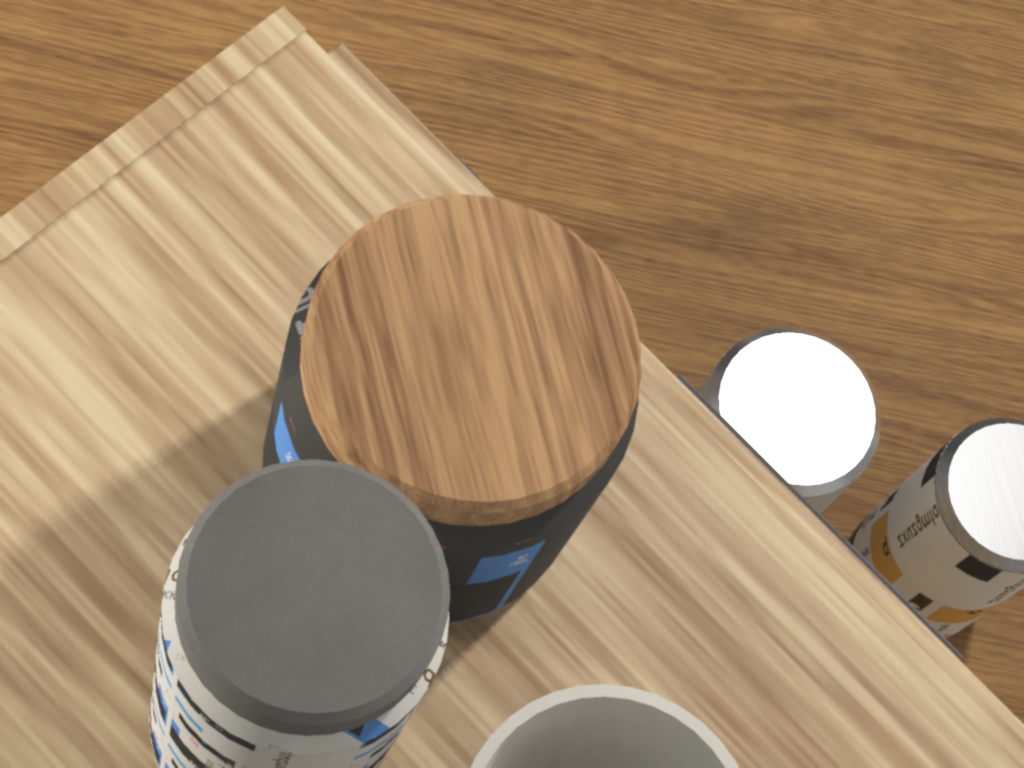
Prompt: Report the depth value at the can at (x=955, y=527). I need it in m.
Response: About 0.874m

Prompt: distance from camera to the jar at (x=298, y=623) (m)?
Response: About 0.450m

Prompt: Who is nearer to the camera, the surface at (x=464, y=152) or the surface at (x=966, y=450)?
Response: The surface at (x=966, y=450)

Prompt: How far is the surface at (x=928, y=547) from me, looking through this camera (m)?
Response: About 0.898m

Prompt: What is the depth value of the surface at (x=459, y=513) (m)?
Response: About 0.510m

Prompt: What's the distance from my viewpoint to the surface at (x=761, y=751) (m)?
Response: About 0.602m

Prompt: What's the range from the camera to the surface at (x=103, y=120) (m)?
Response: About 1.003m

